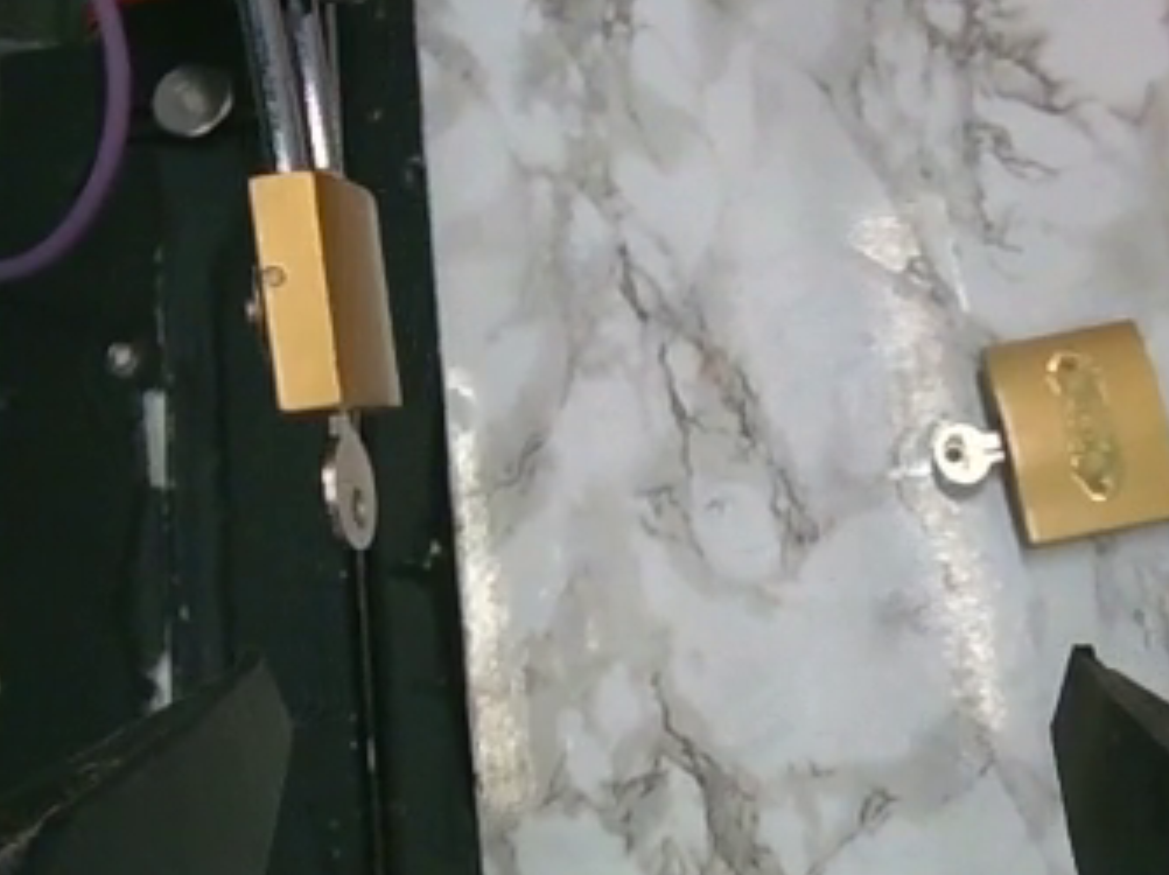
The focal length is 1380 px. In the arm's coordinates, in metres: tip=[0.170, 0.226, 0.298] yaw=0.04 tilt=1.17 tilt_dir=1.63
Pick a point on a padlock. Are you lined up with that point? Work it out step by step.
Padlock: pixel (1086, 442)
Going straight down, the gripper lands at: (755, 869)
Offset right in the image ≈ 0.107 m
Offset up in the image ≈ 0.127 m
Image right, in the arm's axes = (cos(yaw), sin(yaw)) = (cos(0.04), sin(0.04)) = (0.999, 0.040)
Image up, in the arm's axes = (-sin(yaw), cos(yaw)) = (-0.040, 0.999)
Move = offset right × image right + offset up × image up = 0.107 × (0.999, 0.040) + 0.127 × (-0.040, 0.999) = (0.102, 0.131) m
Goal = tip + move = (0.170, 0.226) + (0.102, 0.131) = (0.272, 0.357) m
Distance to move = √(0.102² + 0.131²) = 0.166 m
Lined up (within 0.02 m)? 0.166 ≥ 0.02, so no
